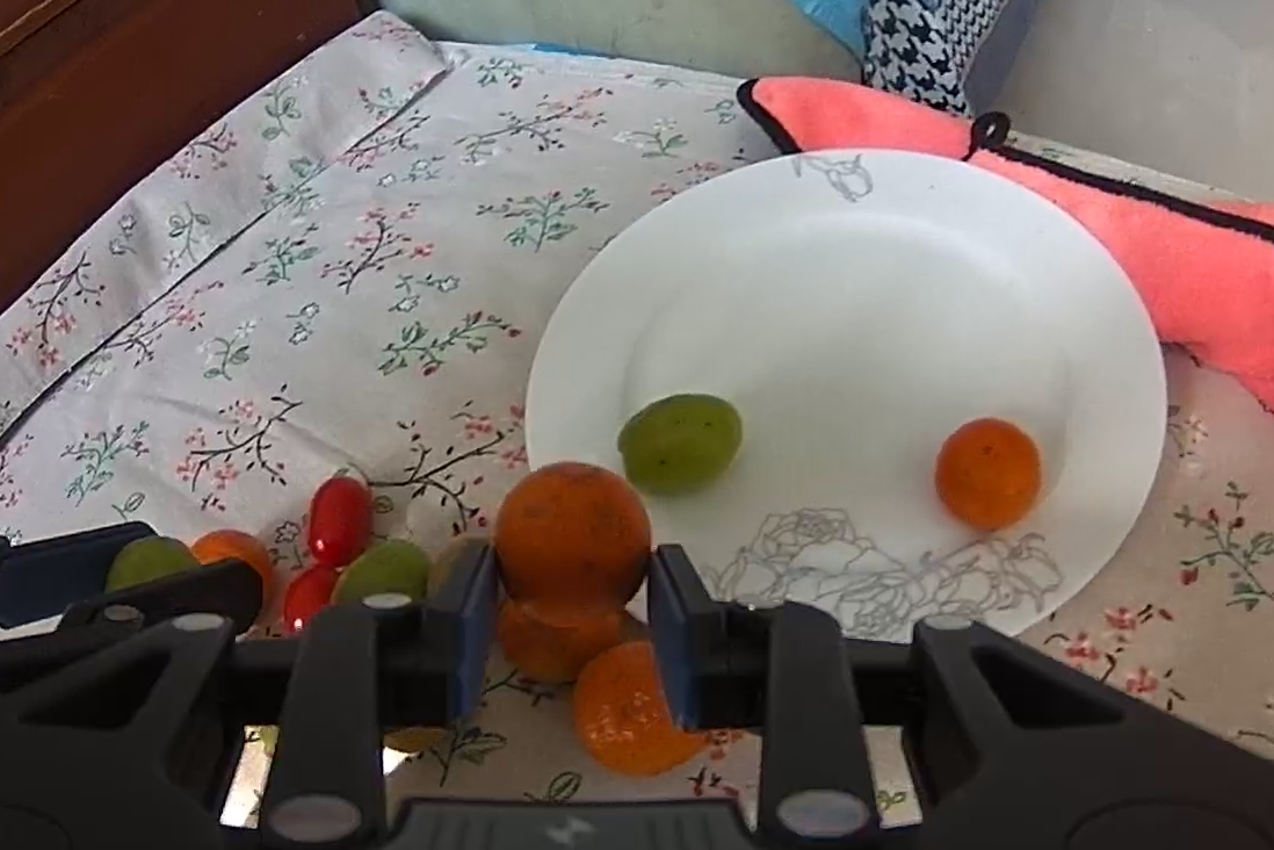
Q1. Compared with the orange fruit near (987, 473), is the pink towel near (1239, 285) further right or left in the photo? Return JSON.
A1. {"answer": "right"}

Q2. Is the green fruit near (679, 447) more than 20 millimetres wide from edge to edge? Return JSON.
A2. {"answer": true}

Q3. Horizontal centring check: should the white plate near (866, 300) move left or right, with the camera held still? Return JSON.
A3. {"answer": "left"}

Q4. Please state whether the pink towel near (1239, 285) is down or up from the green fruit near (679, 447) in the image frame. Return JSON.
A4. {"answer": "up"}

Q5. If the robot picked up the orange fruit near (987, 473), which horizontal direction would it need to carry it to reach the green fruit near (679, 447)? Return JSON.
A5. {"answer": "left"}

Q6. The white plate near (866, 300) doesn't move. Which direction in the frame, up or down, does the orange fruit near (987, 473) have to travel to reach it? Return JSON.
A6. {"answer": "up"}

